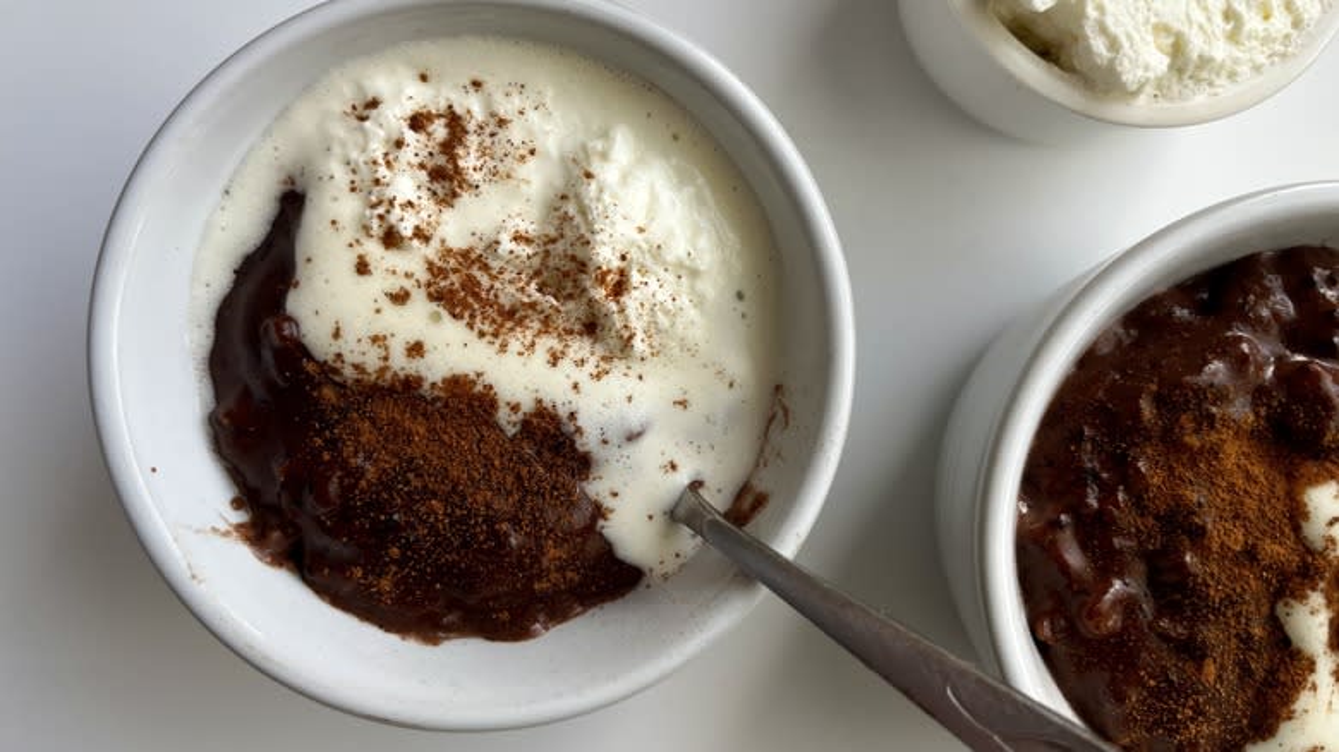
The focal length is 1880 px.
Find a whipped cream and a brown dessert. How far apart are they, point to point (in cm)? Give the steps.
Whipped cream: pixel (527, 260), depth ≈ 27.2 cm
Brown dessert: pixel (399, 481), depth ≈ 26.8 cm
Gap in the image plane ≈ 3.7 cm
Depth gap = 27.2 - 26.8 = 0.4 cm
Straight-line distance = √(gap in the image plane² + depth gap²) = √(3.7² + 0.4²) = 3.7 cm
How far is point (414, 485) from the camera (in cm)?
26.7
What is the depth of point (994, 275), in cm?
30.8
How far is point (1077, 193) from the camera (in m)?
0.309
